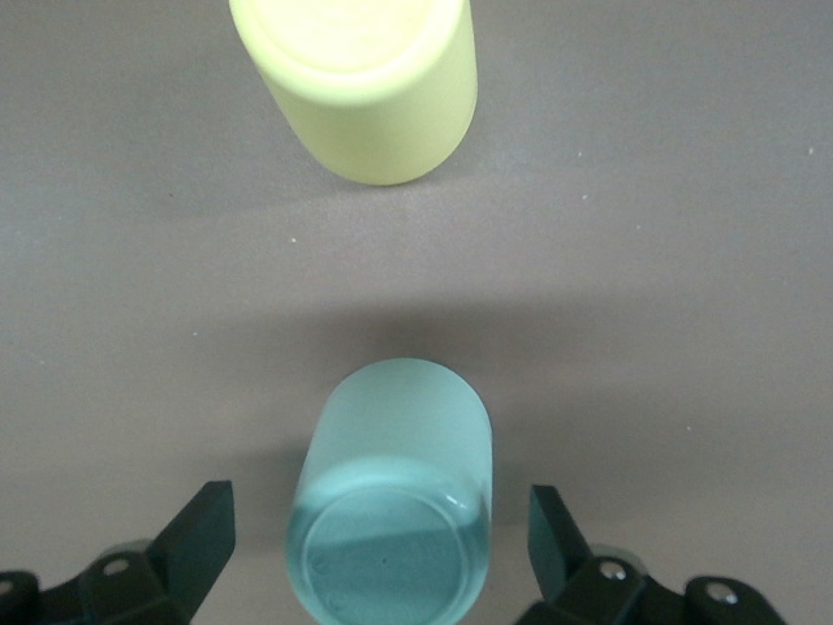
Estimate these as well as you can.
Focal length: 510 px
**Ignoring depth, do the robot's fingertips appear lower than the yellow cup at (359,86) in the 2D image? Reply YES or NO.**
YES

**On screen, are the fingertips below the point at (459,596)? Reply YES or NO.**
NO

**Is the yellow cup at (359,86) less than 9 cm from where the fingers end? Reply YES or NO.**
NO

